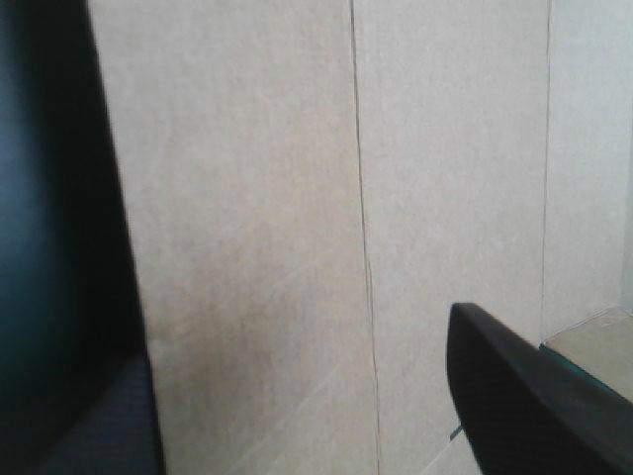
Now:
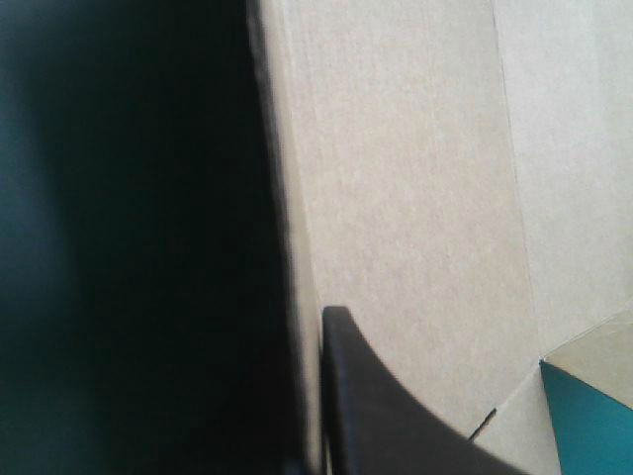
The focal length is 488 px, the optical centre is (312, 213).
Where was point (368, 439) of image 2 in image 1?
on the gripper
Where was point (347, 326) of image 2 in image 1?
on the gripper
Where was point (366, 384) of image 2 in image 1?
on the gripper
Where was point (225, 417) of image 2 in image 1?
on the gripper
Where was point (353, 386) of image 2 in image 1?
on the gripper
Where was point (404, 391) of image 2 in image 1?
on the gripper
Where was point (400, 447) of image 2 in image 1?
on the gripper
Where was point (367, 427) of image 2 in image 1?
on the gripper
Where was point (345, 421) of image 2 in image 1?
on the gripper
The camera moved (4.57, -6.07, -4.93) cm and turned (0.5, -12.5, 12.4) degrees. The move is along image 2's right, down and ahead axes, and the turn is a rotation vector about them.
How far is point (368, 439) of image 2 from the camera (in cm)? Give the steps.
Same point in image 1: it moves with the camera, so can't triangulate
Estimated depth ≈ 6.5 cm
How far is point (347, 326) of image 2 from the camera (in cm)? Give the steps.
Same point in image 1: it moves with the camera, so can't triangulate
Estimated depth ≈ 10.4 cm
